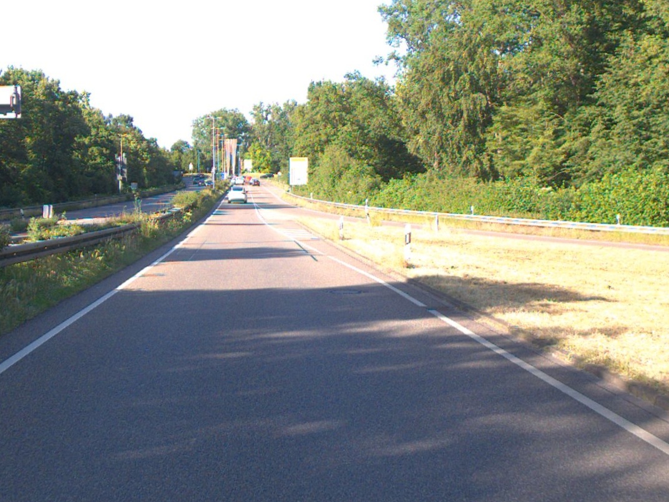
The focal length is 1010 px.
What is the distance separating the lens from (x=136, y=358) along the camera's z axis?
32.7ft

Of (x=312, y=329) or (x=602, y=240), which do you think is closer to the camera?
(x=312, y=329)

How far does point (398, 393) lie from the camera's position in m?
8.38

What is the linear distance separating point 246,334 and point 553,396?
14.5 ft

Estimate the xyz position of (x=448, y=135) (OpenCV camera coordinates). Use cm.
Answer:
(843, -820, 7525)

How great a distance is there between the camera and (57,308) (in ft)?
47.1

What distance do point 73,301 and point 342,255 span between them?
1425 cm

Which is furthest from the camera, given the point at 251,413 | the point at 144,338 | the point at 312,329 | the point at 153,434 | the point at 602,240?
the point at 602,240

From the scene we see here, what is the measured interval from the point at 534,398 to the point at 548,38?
67284 millimetres

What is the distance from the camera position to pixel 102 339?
11.2 metres

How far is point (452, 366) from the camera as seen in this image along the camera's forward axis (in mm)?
9783

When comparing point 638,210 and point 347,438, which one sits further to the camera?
point 638,210

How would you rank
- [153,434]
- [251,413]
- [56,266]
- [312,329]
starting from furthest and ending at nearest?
[56,266] > [312,329] > [251,413] > [153,434]

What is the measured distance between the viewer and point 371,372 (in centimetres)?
935

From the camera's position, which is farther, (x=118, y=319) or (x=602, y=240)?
(x=602, y=240)

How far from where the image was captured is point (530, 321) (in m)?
12.8

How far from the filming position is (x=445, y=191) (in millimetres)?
67763

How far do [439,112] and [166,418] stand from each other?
68972mm

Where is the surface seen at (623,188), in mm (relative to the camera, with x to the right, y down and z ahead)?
(14788, -3104, 52617)

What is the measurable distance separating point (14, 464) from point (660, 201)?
49126 millimetres

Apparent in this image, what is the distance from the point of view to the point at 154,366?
31.0 feet

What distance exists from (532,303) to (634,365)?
6817 mm

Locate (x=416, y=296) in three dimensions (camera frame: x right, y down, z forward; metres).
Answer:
(1.35, 0.72, 16.86)
